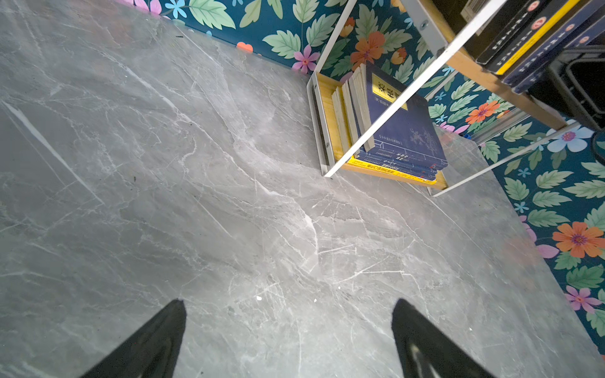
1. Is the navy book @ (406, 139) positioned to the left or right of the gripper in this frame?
Right.
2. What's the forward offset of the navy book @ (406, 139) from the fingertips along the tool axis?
Roughly 268mm.
